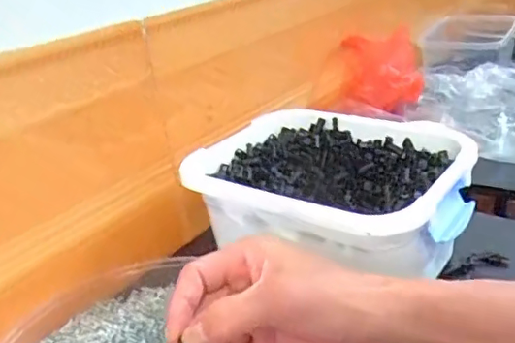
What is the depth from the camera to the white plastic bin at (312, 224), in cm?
53.5
